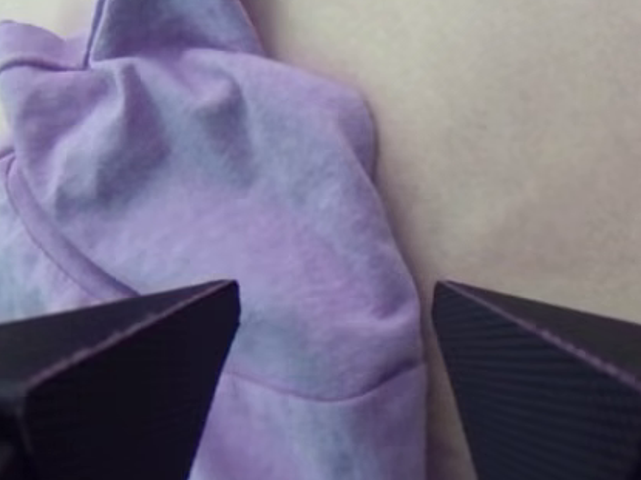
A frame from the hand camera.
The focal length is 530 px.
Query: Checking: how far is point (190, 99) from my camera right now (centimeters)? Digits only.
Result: 12.8
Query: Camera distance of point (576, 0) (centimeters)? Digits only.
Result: 9.5
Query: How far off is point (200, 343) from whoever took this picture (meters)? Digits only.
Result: 0.089
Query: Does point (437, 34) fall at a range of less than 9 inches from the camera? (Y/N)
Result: Y.
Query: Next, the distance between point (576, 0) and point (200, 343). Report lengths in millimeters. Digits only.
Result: 102
